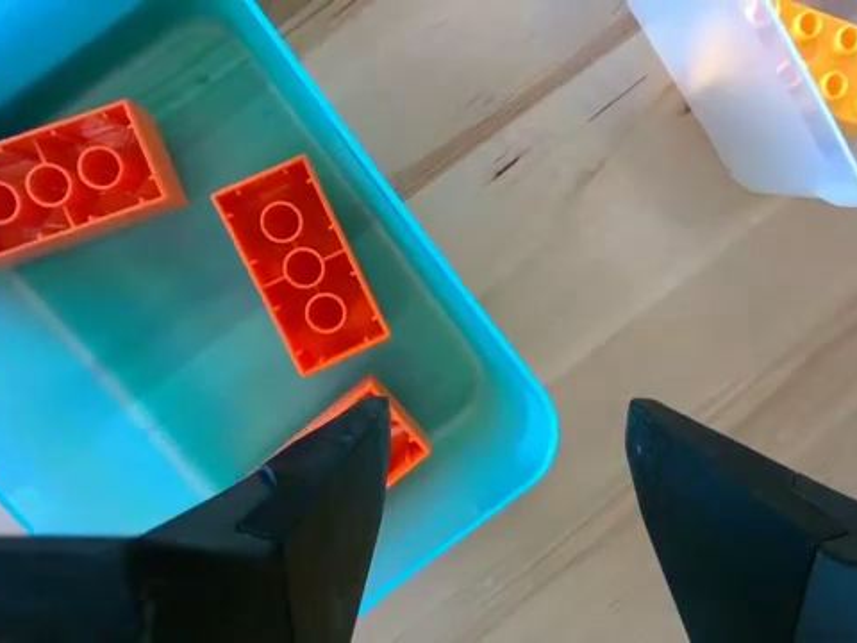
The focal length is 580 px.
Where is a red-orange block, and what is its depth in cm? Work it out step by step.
Pixel: (281, 224)
Edges: (257, 175), (348, 356)
Size in pixels = √((348 - 257)² + (356 - 175)²) = 203 px
Physical size ≈ 6.4 cm
Depth = focal length · physical size / size in pixels = 580 · 6.4 / 203 = 18.3 cm
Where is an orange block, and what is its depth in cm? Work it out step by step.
Pixel: (66, 181)
Edges: (33, 131), (71, 244)
Size in pixels = √((71 - 33)² + (244 - 131)²) = 119 px
Physical size ≈ 3.5 cm
Depth = focal length · physical size / size in pixels = 580 · 3.5 / 119 = 17.1 cm
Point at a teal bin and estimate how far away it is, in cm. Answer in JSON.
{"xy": [95, 374], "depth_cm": 20.3}
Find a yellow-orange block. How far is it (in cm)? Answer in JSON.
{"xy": [852, 56], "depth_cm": 20.0}
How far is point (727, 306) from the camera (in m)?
0.229
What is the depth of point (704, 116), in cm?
21.3
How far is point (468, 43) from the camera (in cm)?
20.5
